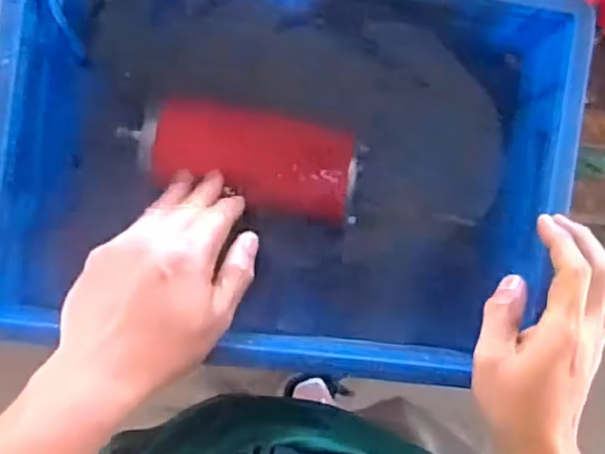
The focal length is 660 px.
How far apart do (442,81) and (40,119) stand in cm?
29.9

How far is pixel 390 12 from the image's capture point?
1.671 feet

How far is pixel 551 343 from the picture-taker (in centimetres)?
39.4

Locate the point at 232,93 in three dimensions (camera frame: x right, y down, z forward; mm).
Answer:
(-56, -114, 585)

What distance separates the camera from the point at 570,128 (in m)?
0.460

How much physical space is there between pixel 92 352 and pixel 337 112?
0.287 meters

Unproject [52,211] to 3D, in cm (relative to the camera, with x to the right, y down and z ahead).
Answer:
(-18.5, -1.2, 54.4)

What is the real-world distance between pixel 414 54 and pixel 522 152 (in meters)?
0.117

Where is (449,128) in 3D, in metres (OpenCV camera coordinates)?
(0.124, -0.083, 0.542)

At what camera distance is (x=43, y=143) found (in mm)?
525

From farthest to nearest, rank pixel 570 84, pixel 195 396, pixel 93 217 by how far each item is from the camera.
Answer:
pixel 195 396 > pixel 93 217 > pixel 570 84

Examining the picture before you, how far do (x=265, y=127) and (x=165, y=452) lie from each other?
0.913 feet

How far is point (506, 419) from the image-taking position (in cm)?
40.5

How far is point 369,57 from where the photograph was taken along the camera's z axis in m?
0.543

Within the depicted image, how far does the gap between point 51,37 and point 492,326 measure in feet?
1.206

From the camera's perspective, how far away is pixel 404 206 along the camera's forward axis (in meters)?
0.566

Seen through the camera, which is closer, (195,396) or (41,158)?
(41,158)

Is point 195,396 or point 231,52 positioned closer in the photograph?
point 231,52

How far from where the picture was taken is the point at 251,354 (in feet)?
1.556

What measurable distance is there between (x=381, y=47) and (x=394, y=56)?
0.013 metres

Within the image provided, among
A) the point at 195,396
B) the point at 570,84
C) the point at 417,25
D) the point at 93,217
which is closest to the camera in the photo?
the point at 570,84

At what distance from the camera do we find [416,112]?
552 mm
